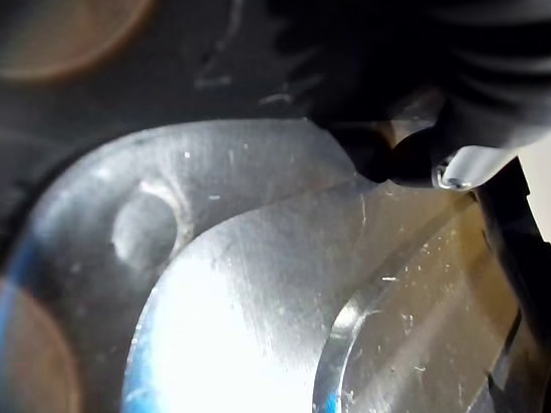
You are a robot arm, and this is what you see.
Can you estimate how far the spot at (x=243, y=183) is from the spot at (x=255, y=162) in m?
Answer:
0.013
What's the depth of the spot at (x=58, y=127) in this frame in m?
Answer:
0.095
The spot at (x=135, y=308) is how far from the spot at (x=252, y=170) in m?
Answer:
0.057
How far does the spot at (x=458, y=318) lie from the point of view of this shot in m?
Answer:
0.116
Is it the case that the spot at (x=255, y=162) lies farther from the camera than the spot at (x=550, y=372)?
Answer:
nope
Of the spot at (x=243, y=183) and the spot at (x=135, y=308), which has the smaller depth?
Answer:
spot at (x=135, y=308)
What's the depth to the spot at (x=252, y=170) in m?
Answer:
0.110
